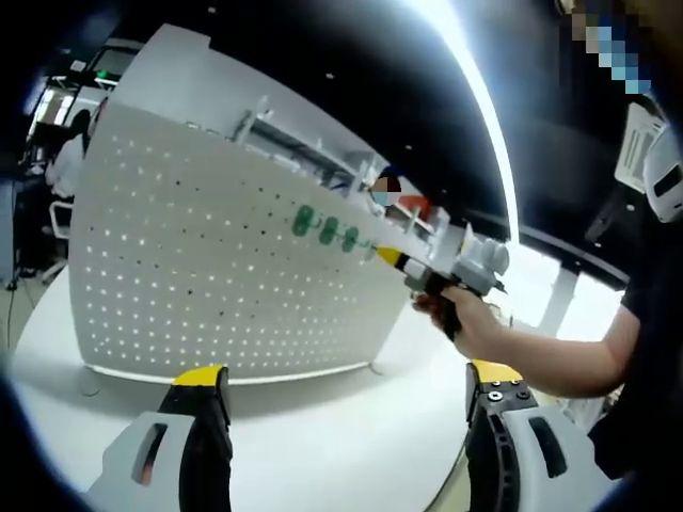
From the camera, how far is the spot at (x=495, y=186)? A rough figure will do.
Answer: 3.09 m
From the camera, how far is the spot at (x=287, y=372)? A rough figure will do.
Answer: 0.42 m
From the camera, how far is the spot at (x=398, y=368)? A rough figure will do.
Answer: 0.66 m
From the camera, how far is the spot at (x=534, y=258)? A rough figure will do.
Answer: 3.69 m
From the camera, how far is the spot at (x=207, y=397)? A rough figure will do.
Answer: 0.07 m
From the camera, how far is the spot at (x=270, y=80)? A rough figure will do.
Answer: 2.07 m
